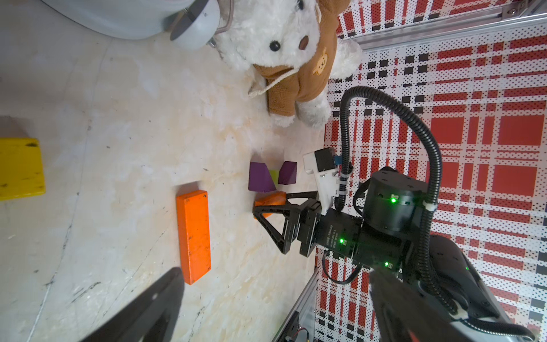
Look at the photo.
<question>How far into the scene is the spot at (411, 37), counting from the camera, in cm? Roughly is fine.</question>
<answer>54</answer>
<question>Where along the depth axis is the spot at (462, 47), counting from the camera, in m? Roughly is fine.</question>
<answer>0.51</answer>
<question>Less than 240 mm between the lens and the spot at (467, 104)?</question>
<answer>No.</answer>
